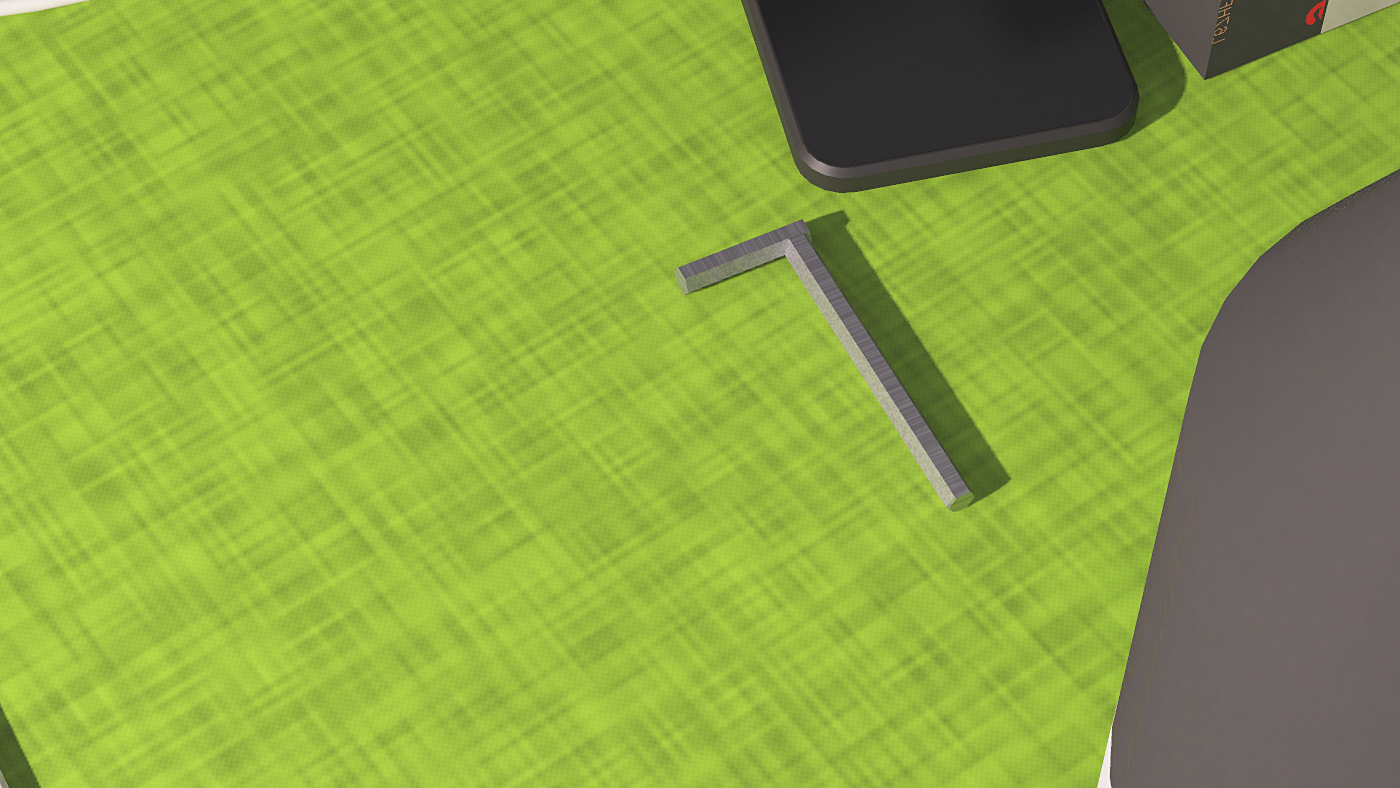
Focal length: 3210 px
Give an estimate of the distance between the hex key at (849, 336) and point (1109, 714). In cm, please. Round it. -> 10
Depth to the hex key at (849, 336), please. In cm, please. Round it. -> 65
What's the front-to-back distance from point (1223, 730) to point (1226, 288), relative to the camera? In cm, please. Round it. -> 30
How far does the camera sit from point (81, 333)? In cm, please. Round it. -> 66
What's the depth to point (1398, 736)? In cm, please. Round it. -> 34
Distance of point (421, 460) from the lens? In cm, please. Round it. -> 64
